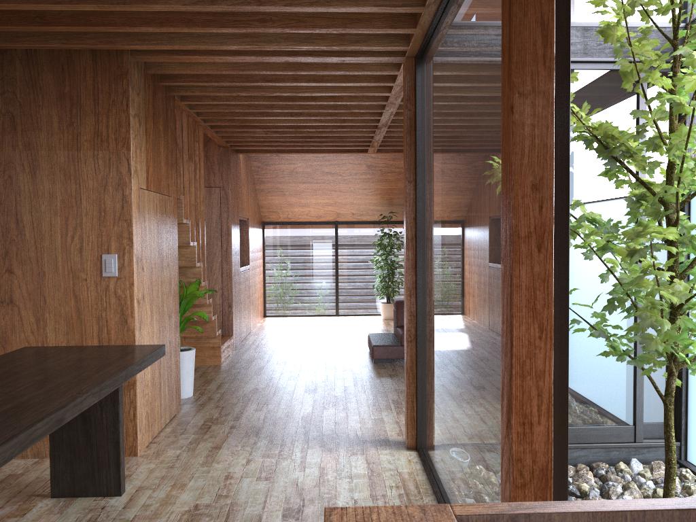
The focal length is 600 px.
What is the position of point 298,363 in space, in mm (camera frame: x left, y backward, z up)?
(596, -6073, -1003)

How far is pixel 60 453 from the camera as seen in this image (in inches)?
115

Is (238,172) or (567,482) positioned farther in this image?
(238,172)

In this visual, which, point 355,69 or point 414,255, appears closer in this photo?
point 414,255

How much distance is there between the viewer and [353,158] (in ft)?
27.7

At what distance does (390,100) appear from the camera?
4563 mm

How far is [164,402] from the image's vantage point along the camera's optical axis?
404 centimetres

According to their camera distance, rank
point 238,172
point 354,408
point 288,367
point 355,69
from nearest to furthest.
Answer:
point 355,69
point 354,408
point 288,367
point 238,172

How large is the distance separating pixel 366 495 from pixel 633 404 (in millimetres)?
1789

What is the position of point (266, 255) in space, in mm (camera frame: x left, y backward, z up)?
(1484, -9817, 151)

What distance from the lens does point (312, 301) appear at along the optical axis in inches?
389

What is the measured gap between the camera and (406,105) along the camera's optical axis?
3.50 metres

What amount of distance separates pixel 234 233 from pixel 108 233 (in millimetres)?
3518

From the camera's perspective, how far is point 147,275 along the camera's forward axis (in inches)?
145

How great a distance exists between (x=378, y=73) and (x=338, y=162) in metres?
4.71

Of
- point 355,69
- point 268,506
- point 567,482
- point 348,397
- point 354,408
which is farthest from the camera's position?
point 348,397

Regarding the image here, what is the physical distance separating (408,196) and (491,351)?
1717mm

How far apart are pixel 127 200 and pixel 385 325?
577 cm

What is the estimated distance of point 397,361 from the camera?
614cm

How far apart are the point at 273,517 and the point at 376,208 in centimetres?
716

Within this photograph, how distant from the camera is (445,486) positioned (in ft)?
9.16

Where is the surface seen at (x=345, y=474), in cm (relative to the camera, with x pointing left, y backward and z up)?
(6, -320, -111)

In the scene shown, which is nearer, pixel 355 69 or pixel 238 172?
pixel 355 69
